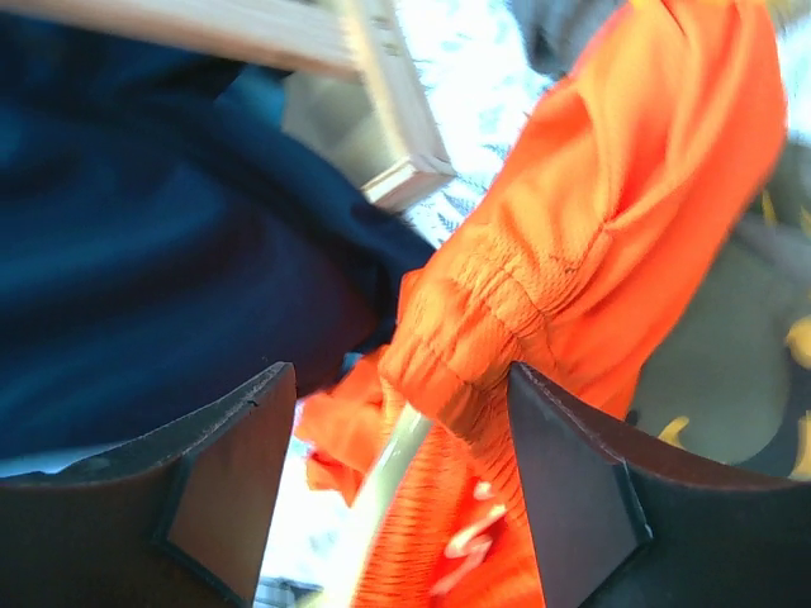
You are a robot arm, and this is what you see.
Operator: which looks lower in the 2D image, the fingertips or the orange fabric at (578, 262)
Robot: the fingertips
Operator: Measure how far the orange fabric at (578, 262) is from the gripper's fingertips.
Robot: 0.059 m
